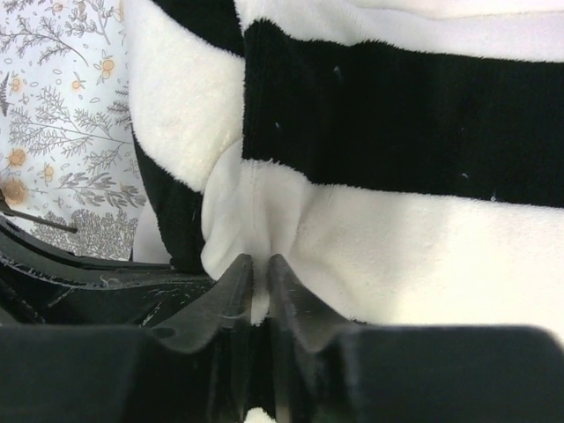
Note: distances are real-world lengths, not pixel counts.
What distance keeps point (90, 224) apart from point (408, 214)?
0.338 meters

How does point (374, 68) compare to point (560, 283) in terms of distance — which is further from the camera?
point (374, 68)

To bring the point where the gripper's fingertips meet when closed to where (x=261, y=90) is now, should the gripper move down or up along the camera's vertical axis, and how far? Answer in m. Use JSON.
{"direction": "up", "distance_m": 0.074}

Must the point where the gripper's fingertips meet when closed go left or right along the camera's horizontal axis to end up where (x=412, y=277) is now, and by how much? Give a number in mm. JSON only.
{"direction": "right", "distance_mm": 67}

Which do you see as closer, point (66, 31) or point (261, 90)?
point (261, 90)

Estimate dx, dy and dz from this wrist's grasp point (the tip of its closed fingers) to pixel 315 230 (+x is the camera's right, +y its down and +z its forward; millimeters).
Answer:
(24, -11, 32)

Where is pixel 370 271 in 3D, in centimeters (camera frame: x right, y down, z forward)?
(4.0, 2.7, 17.5)

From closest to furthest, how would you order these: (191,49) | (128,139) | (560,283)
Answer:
(560,283), (191,49), (128,139)

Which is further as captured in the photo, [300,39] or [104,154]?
[104,154]

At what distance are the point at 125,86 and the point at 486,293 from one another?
370 mm

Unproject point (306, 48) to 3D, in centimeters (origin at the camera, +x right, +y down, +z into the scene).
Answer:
(1.1, -7.9, 18.6)

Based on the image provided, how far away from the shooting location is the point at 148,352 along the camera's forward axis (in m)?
0.033

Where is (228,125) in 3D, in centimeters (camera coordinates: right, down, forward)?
(-2.5, -4.0, 17.8)

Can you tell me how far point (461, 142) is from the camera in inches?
6.96

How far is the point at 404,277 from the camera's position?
0.172 m

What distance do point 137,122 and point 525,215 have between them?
7.34 inches

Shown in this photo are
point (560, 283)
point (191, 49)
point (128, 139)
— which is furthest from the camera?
point (128, 139)

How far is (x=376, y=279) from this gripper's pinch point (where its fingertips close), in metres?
0.058

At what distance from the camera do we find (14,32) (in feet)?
1.343

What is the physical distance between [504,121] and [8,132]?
1.549 ft

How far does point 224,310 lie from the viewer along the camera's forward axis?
0.088 m

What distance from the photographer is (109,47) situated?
1.275ft

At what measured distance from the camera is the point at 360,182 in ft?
0.599

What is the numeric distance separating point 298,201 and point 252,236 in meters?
0.029

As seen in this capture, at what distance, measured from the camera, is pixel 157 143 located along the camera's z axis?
187 millimetres

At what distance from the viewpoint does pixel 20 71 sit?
0.407 m
